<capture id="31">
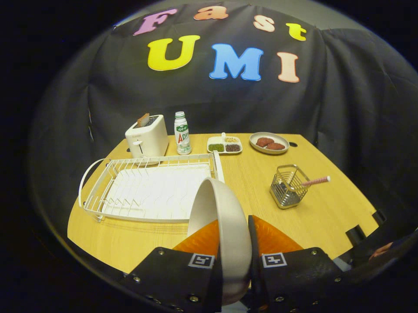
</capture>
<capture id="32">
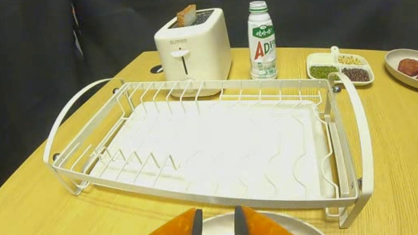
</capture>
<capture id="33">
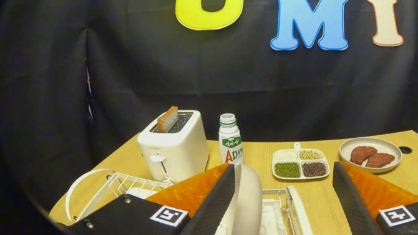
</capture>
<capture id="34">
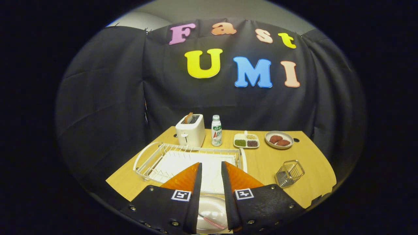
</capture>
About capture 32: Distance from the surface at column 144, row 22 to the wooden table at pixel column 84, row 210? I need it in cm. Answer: 78.4 centimetres
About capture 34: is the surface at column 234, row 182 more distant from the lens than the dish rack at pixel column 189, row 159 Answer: nope
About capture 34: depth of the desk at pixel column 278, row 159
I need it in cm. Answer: 40.5 centimetres
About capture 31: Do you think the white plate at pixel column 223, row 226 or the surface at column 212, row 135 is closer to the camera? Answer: the white plate at pixel column 223, row 226
